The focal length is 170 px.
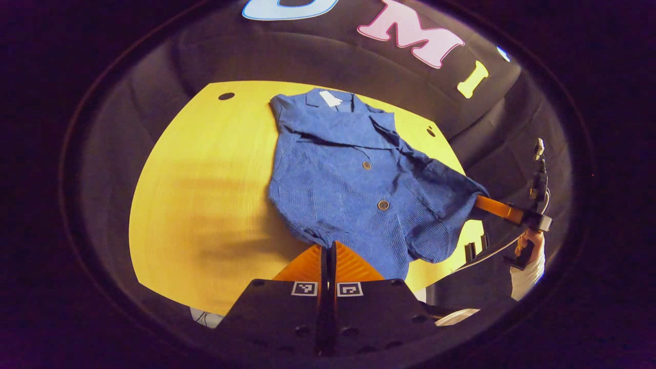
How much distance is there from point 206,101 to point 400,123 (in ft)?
2.402

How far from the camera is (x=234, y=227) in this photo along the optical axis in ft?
0.809

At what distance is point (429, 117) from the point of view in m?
0.632

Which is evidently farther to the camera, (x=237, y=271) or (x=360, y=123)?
(x=360, y=123)

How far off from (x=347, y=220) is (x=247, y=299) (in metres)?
0.244

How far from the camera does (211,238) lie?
0.732 ft

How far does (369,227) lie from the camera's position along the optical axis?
11.30 inches

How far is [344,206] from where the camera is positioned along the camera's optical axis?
30.3cm

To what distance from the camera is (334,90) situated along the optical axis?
21.13 inches

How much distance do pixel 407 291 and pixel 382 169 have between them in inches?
13.87

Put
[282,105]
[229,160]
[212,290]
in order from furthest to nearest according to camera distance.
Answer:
[282,105] > [229,160] > [212,290]

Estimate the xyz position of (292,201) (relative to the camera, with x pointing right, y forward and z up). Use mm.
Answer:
(-62, 284, -25)

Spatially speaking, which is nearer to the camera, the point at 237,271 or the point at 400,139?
the point at 237,271

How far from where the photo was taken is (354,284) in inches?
2.94

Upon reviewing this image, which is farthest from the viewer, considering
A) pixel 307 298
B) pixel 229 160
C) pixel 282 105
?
pixel 282 105

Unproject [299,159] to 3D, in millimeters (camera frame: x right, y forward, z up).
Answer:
(-60, 337, 70)

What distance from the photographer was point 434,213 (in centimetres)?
29.4

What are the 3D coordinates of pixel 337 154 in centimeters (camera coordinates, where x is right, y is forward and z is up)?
(2.4, 37.4, 9.2)

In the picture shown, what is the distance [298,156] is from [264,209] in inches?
5.79

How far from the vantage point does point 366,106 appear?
0.530 meters

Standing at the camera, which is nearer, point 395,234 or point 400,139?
point 395,234

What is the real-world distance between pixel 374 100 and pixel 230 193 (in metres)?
0.646

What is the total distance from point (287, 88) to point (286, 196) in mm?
464
